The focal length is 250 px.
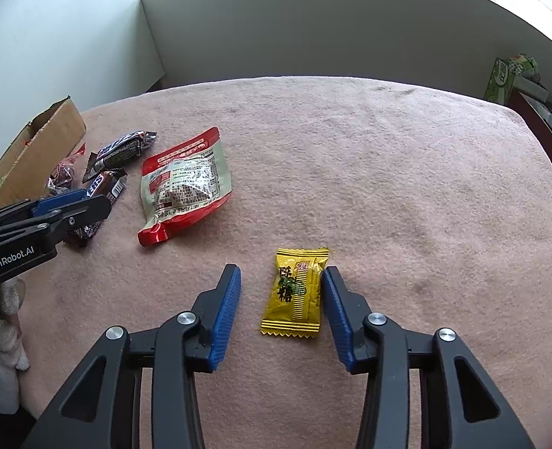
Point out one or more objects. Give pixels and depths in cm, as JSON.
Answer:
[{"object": "pink cloth", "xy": [356, 165], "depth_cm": 16.7}, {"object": "small yellow candy", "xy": [295, 292], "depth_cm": 11.5}]

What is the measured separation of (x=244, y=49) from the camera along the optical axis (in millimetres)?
586

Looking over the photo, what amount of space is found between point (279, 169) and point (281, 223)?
0.046 m

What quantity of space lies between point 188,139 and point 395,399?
229 mm

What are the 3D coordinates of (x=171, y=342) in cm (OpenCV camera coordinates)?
(-3.3, 3.8, 6.6)

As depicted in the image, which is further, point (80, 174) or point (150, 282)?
point (80, 174)

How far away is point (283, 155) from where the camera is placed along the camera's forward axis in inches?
7.09

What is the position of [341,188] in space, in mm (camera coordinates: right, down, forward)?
(43, -24, 157)

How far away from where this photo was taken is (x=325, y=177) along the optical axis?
163 mm

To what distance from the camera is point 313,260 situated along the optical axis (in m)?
0.124

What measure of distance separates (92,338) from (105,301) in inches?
1.12

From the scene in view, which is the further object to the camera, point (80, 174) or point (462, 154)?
point (80, 174)

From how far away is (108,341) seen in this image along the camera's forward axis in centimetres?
5.9

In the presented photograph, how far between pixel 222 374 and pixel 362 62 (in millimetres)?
762

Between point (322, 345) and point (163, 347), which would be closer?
point (163, 347)

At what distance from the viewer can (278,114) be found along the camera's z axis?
0.211m

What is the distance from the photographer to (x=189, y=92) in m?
0.263

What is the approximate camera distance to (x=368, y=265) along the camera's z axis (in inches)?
4.98
